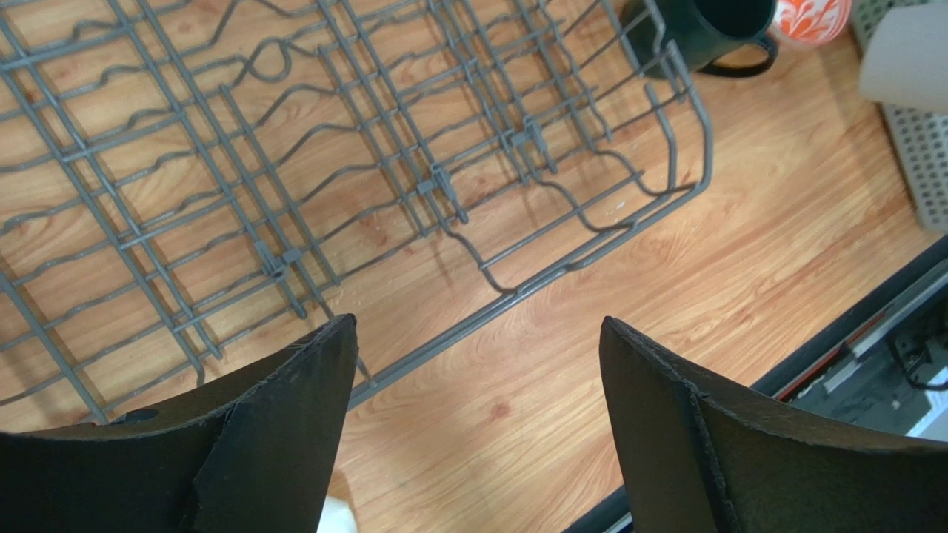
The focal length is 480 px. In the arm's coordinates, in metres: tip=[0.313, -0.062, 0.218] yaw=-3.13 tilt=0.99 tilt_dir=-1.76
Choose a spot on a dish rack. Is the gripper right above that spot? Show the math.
Dish rack: pixel (294, 165)
Where the gripper would land: (394, 318)
Error right in the image ≈ -0.073 m
Error up in the image ≈ 0.103 m
Image right, in the arm's axes = (cos(yaw), sin(yaw)) = (cos(-3.13), sin(-3.13)) = (-1.000, -0.012)
Image up, in the arm's axes = (-sin(yaw), cos(yaw)) = (0.012, -1.000)
Move = error right × image right + error up × image up = -0.073 × (-1.000, -0.012) + 0.103 × (0.012, -1.000) = (0.074, -0.102) m
Target = tip + move = (0.313, -0.062) + (0.074, -0.102) = (0.387, -0.164) m
Length of the move = √(0.074² + (-0.102)²) = 0.126 m
Lined up (within 0.02 m)? 0.126 ≥ 0.02, so no
